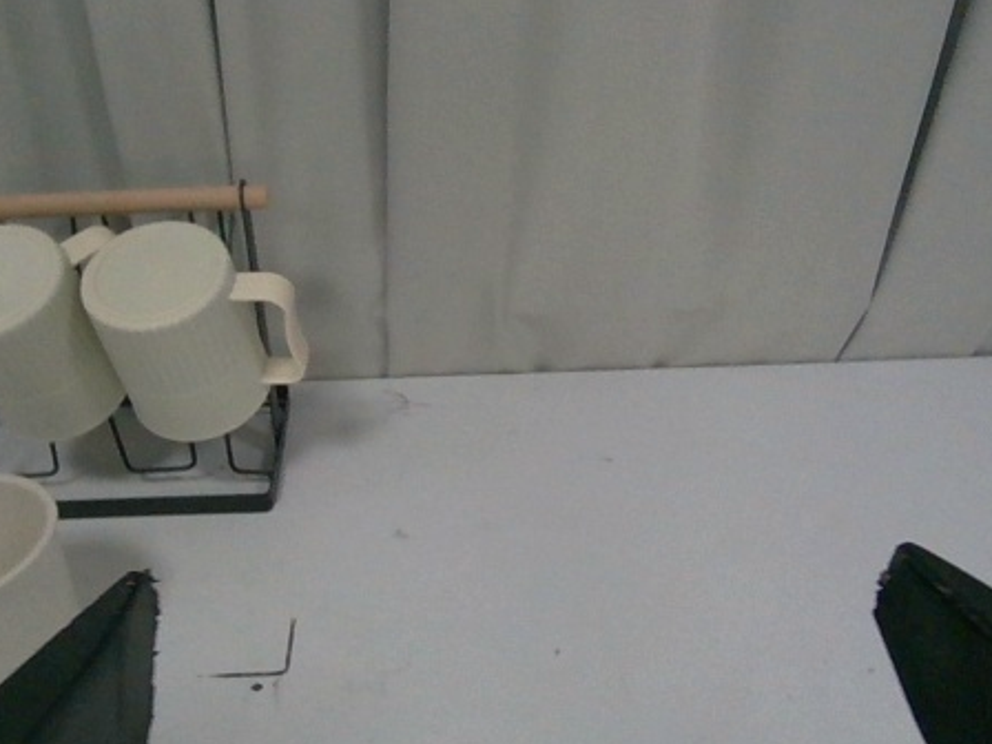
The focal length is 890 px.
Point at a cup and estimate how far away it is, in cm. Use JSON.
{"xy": [167, 300], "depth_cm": 42.6}
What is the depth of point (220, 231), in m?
0.508
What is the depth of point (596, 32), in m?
0.508
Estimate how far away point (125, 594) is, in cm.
9.2
